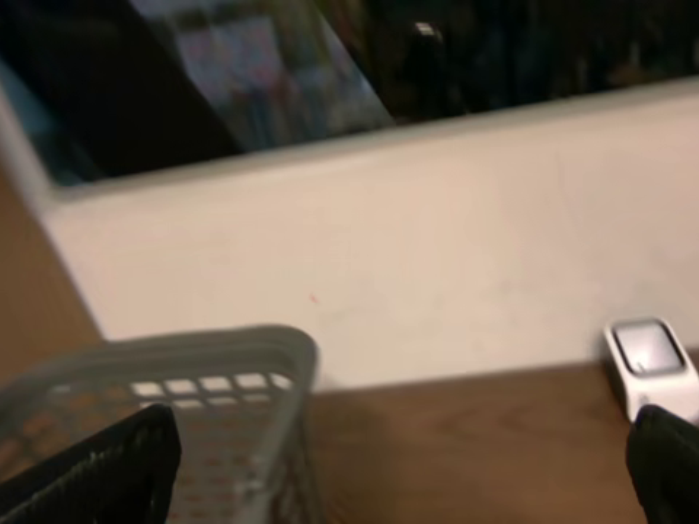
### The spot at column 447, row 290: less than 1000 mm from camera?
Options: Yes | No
Yes

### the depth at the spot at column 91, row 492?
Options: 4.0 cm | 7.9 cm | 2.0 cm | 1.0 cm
7.9 cm

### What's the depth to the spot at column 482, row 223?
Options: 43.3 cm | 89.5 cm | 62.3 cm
62.3 cm

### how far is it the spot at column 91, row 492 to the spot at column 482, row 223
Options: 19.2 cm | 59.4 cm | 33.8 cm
59.4 cm

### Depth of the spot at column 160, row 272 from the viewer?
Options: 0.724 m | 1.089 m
0.724 m

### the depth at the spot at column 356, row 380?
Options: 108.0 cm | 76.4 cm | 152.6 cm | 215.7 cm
76.4 cm

